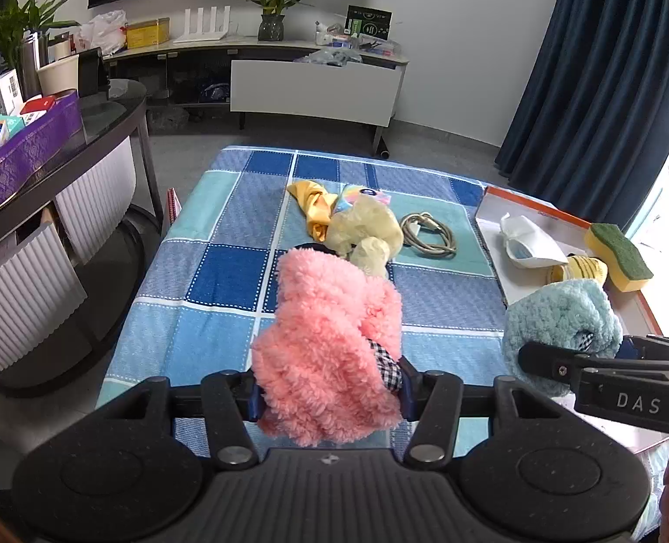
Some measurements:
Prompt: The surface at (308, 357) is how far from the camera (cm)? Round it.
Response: 10 centimetres

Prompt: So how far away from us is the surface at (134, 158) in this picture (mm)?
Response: 1103 millimetres

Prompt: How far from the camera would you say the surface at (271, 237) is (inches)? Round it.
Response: 12 inches

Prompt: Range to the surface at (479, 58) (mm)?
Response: 1235 millimetres

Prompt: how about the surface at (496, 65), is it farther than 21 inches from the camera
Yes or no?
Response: Yes

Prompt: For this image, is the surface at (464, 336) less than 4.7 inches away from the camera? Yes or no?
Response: No

